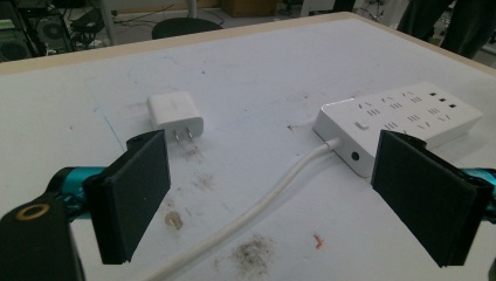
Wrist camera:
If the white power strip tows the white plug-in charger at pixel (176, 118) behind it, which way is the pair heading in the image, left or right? right
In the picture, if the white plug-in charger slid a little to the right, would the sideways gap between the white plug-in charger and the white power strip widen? no
